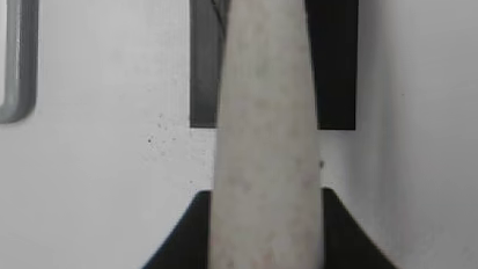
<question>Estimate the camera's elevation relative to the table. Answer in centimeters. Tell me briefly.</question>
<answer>It's 27.1 centimeters up.</answer>
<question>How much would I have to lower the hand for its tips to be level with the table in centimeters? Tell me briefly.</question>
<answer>The drop is 15.2 centimeters.</answer>
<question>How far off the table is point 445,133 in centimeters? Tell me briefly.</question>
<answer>It's 0.0 centimeters up.</answer>
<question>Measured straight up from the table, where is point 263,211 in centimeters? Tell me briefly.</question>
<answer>Its height is 19.0 centimeters.</answer>
